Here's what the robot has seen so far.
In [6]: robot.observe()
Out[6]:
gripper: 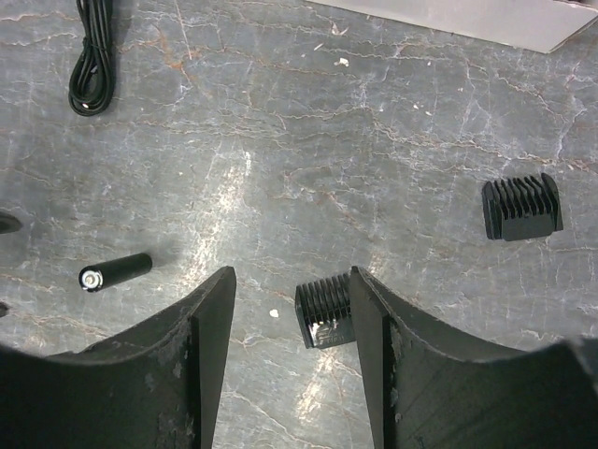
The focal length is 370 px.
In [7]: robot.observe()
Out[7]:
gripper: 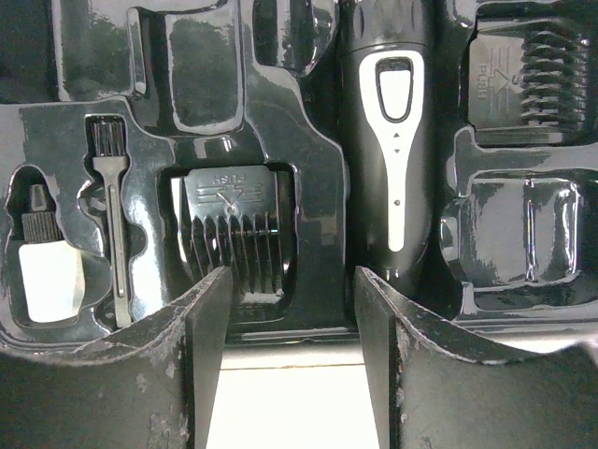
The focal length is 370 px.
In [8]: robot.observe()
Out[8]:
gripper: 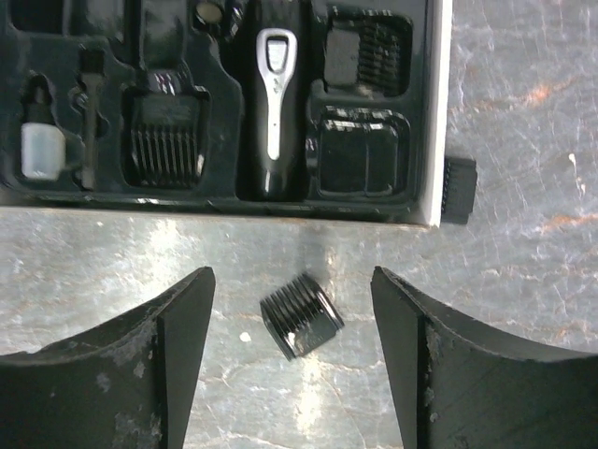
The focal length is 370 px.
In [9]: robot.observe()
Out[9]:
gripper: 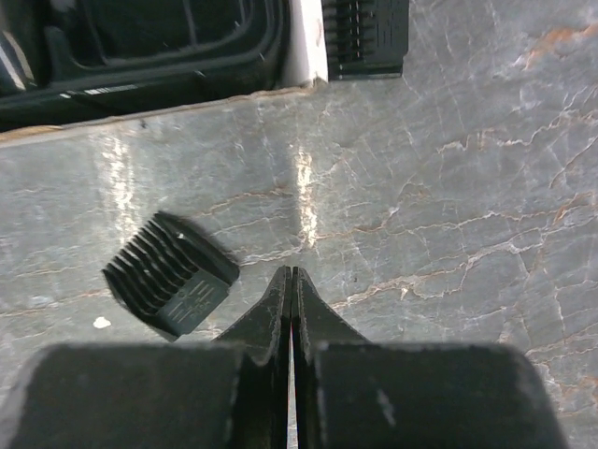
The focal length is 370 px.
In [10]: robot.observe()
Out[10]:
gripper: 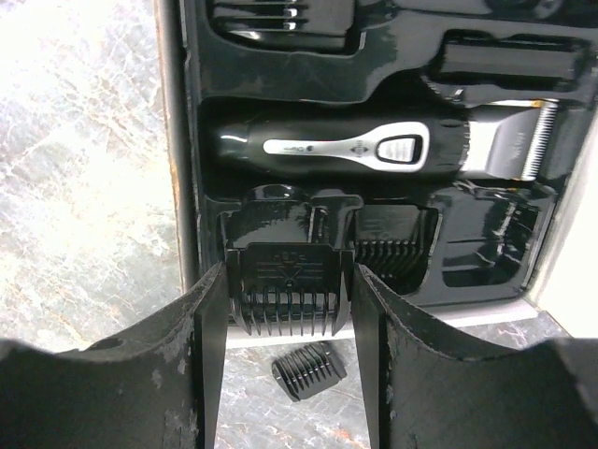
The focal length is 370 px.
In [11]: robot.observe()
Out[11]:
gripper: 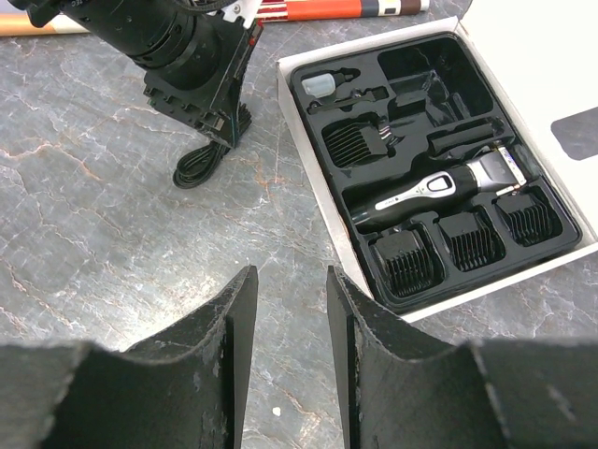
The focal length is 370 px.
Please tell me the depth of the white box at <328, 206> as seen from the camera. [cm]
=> 34.3 cm
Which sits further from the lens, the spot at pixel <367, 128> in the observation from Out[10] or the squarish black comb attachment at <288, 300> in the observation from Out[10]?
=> the spot at pixel <367, 128> in the observation from Out[10]
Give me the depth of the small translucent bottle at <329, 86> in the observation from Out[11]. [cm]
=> 36.3 cm
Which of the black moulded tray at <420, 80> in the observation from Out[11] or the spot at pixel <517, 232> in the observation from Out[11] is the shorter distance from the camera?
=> the spot at pixel <517, 232> in the observation from Out[11]
